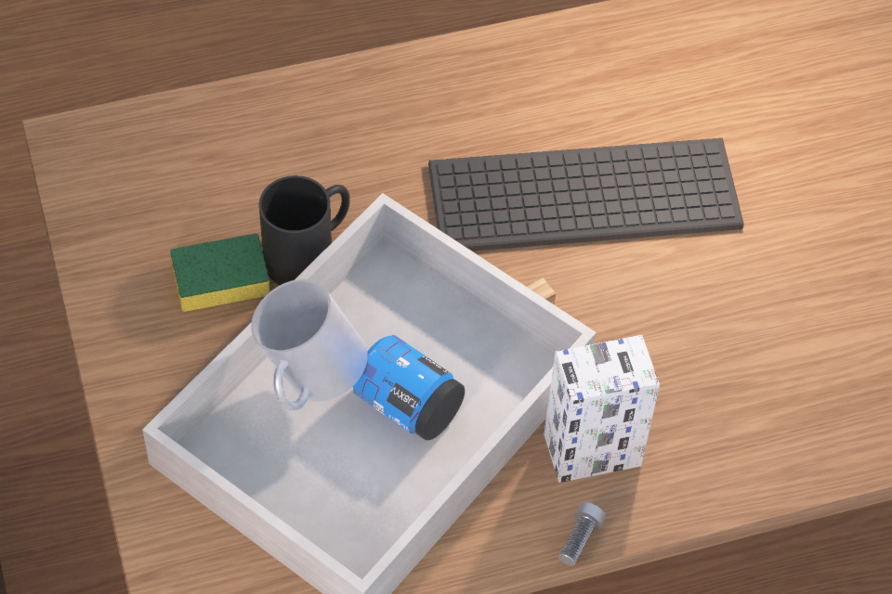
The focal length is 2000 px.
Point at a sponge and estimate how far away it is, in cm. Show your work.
Pixel: (220, 272)
Opposite edges: (176, 280), (265, 263)
Apparent size = √((265 − 176)² + (280 − 263)²) = 91 px
True size ≈ 10.2 cm
Depth = focal length × true size / apparent size = 2000 × 10.2 / 91 = 224.2 cm
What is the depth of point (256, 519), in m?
2.063
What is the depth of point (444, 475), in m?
2.166
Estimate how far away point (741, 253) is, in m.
2.344
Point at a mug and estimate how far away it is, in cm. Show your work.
Pixel: (295, 213)
Opposite edges: (304, 176), (304, 268)
Apparent size = 268 − 176 = 92 px
True size ≈ 10.3 cm
Depth = focal length × true size / apparent size = 2000 × 10.3 / 92 = 223.9 cm
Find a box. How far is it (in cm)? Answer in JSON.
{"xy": [600, 407], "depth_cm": 205.0}
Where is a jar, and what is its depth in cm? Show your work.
Pixel: (409, 388)
Opposite edges: (367, 359), (453, 418)
Apparent size = √((453 − 367)² + (418 − 359)²) = 104 px
True size ≈ 11.4 cm
Depth = focal length × true size / apparent size = 2000 × 11.4 / 104 = 219.2 cm
